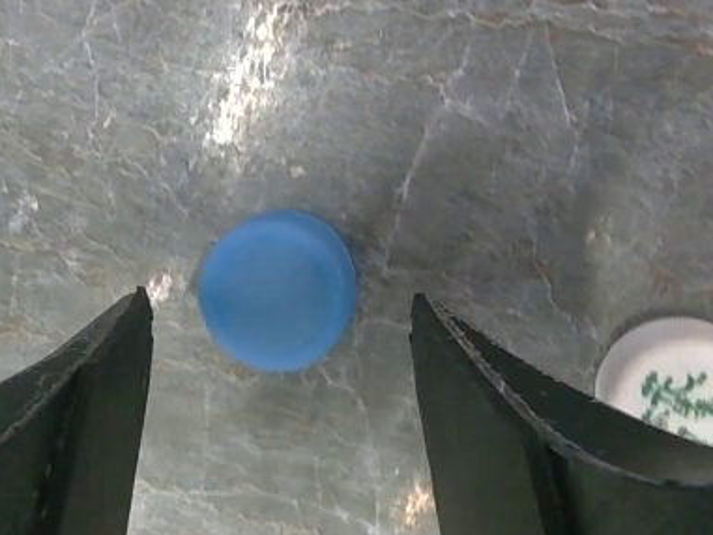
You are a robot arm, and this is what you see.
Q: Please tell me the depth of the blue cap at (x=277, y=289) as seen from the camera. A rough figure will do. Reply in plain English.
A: 15 cm or so.
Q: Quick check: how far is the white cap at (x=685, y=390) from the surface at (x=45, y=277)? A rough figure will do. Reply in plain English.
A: Somewhere around 14 cm.
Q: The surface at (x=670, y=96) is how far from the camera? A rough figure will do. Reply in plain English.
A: Its depth is about 14 cm.
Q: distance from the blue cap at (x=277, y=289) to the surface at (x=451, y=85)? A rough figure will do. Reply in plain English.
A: ~5 cm
